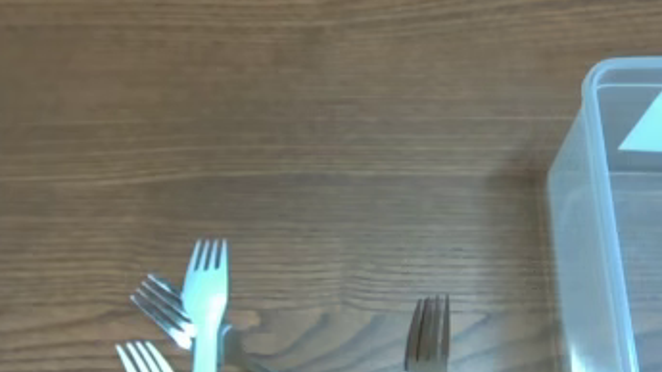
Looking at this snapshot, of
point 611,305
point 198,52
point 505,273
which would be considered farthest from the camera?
point 198,52

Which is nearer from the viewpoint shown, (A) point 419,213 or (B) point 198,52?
(A) point 419,213

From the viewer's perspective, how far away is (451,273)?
1.214 ft

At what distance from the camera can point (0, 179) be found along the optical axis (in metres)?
0.398

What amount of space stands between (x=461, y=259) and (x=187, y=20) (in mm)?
261

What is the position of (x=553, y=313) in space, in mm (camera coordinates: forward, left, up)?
(358, -130, -75)

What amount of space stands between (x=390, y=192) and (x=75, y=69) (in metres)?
0.235

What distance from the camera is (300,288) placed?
0.365 m

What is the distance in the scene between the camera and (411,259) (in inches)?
14.72

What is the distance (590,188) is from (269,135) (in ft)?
0.672

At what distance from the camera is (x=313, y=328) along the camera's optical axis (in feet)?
1.162

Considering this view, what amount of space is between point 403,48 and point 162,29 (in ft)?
0.571

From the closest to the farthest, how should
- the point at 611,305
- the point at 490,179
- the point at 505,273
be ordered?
the point at 611,305, the point at 505,273, the point at 490,179

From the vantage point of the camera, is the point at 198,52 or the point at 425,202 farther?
the point at 198,52

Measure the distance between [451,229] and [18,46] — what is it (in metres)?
0.328

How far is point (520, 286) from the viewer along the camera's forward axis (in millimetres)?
366

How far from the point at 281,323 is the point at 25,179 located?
7.47 inches

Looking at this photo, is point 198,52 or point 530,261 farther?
point 198,52

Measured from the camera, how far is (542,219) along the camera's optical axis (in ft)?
1.268

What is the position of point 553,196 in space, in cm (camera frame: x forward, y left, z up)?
(38.4, -13.8, -0.7)

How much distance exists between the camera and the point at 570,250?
0.339 metres

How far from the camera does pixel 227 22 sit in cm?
45.8

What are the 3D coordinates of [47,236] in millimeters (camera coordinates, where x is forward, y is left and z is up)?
(380, 172, -31)
